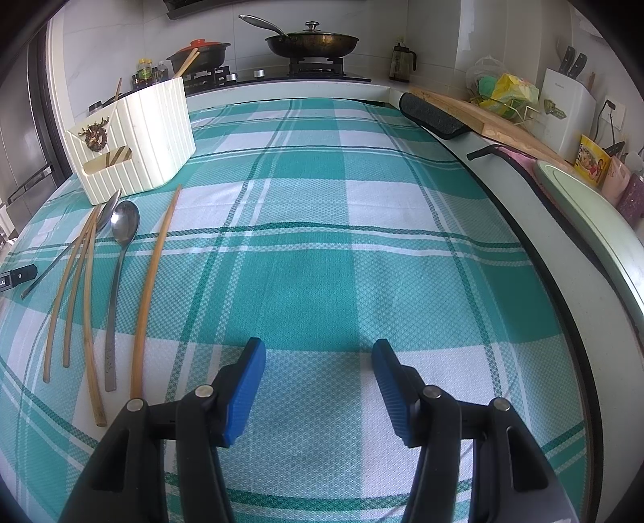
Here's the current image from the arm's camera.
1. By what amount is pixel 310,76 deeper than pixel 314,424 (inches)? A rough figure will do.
18 in
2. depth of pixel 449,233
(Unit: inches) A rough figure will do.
7 in
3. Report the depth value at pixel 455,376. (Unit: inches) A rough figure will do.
4 in
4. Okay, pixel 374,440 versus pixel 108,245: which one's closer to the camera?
pixel 374,440
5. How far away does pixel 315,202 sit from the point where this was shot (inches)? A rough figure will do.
8 in
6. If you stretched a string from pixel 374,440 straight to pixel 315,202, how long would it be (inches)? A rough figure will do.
7 in
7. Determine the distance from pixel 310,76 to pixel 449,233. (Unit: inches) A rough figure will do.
27 in
